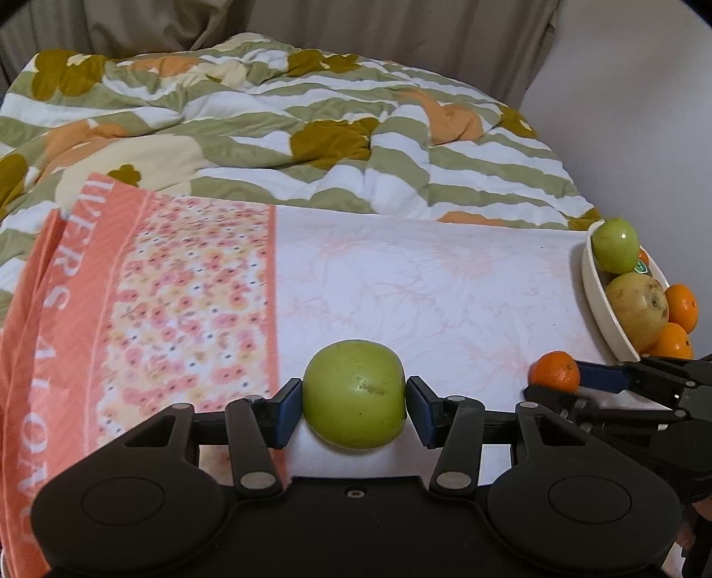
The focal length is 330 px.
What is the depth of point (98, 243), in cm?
18.7
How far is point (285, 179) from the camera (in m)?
0.517
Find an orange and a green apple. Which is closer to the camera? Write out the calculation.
Orange: at (555, 370), depth ≈ 18.6 cm
Green apple: at (354, 380), depth ≈ 12.9 cm
Depths: 12.9 < 18.6
Closer to the camera: green apple
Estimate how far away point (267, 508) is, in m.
0.053
